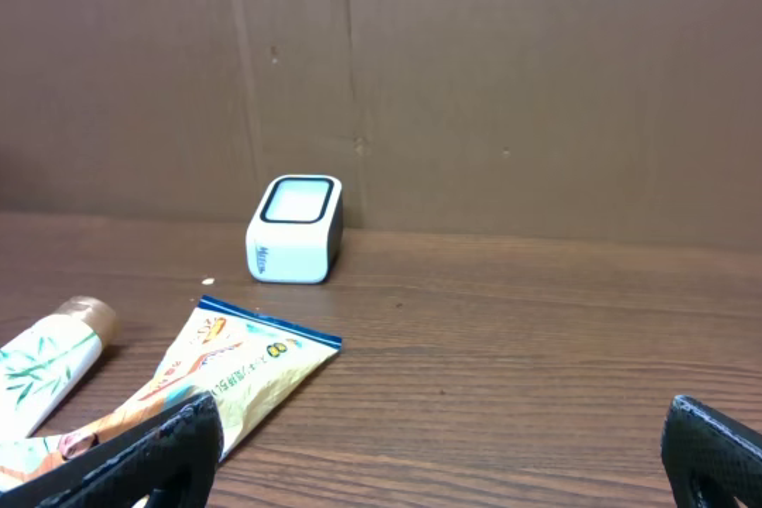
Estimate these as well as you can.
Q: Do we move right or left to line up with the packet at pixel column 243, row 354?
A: Left.
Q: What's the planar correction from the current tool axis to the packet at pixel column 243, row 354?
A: Left 13.9 centimetres, down 12.9 centimetres.
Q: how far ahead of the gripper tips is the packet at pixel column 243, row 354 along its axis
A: ~19.0 centimetres.
